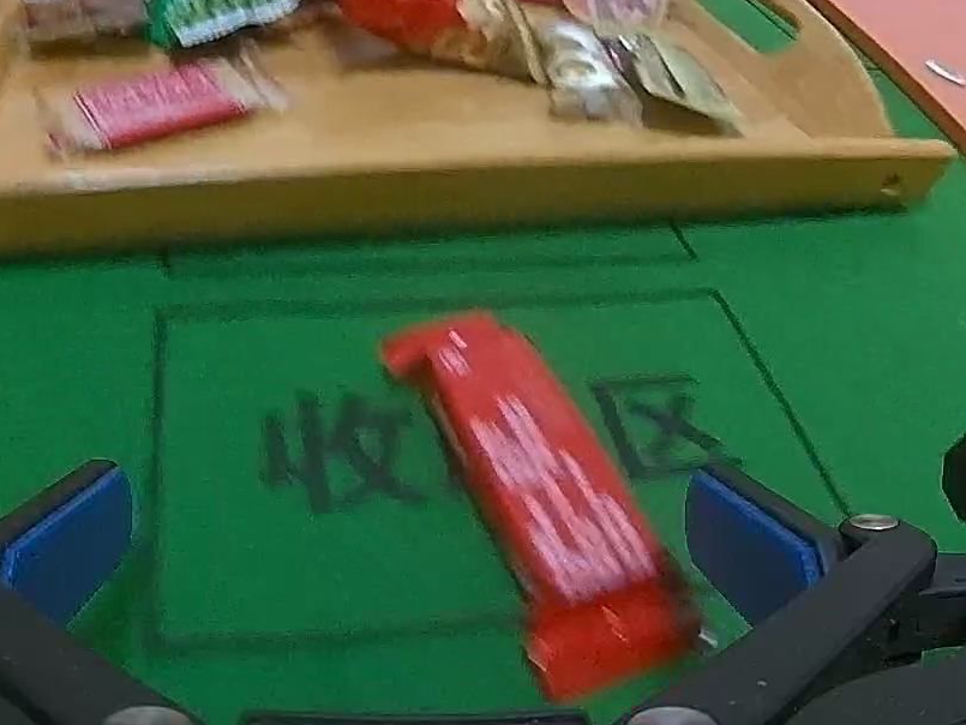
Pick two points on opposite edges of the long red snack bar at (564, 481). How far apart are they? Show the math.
True span ≈ 2.9 cm
Opposite edges: (483, 521), (610, 460)
Span in the image = √((610 - 483)² + (521 - 460)²) = 141 px
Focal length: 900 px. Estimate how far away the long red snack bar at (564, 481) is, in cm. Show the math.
Depth = focal length · true span / span in the image = 900 · 2.9 / 141 = 18.5 cm
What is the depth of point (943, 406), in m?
0.222
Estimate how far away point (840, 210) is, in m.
0.301
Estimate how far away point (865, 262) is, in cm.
27.6
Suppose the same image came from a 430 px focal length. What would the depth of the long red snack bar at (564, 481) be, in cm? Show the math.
Depth = focal length · true span / span in the image = 430 · 2.9 / 141 = 8.8 cm
